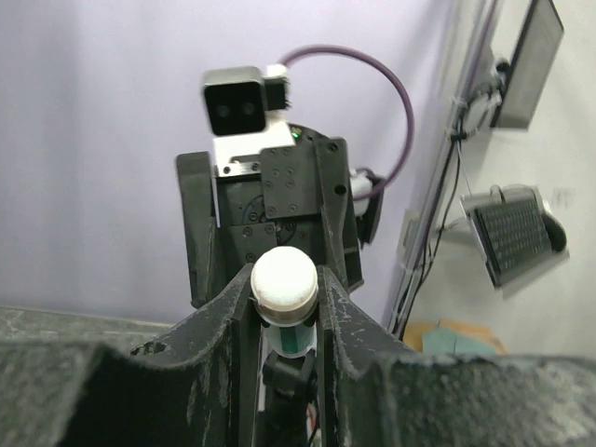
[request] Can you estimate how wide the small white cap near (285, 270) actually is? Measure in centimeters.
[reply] 2 centimeters.
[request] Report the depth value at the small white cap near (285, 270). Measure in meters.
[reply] 0.11 meters.
